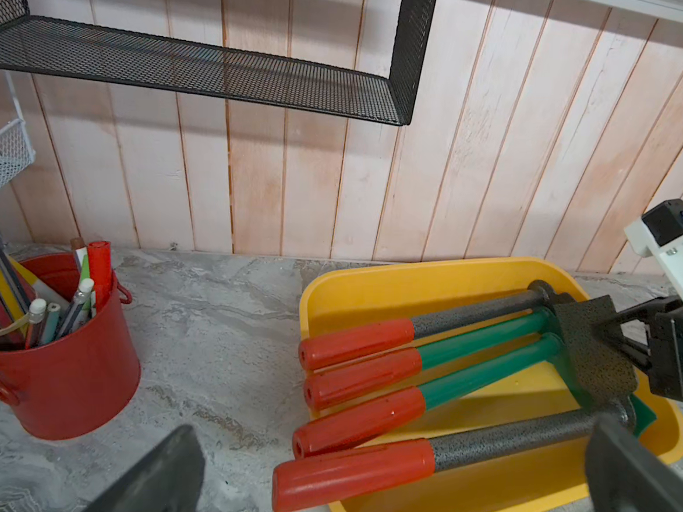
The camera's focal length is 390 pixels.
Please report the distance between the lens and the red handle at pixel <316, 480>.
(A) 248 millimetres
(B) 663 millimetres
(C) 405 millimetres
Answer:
A
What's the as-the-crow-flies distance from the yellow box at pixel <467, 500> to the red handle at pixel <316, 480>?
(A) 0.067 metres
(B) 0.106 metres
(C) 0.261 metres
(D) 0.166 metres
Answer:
D
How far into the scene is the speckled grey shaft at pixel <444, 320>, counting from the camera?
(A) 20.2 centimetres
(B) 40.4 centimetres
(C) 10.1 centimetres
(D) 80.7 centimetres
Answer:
B
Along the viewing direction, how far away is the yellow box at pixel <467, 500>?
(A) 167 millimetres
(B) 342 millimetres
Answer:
B
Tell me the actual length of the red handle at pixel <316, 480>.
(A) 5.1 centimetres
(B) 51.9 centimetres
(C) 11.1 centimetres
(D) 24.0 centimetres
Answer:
C
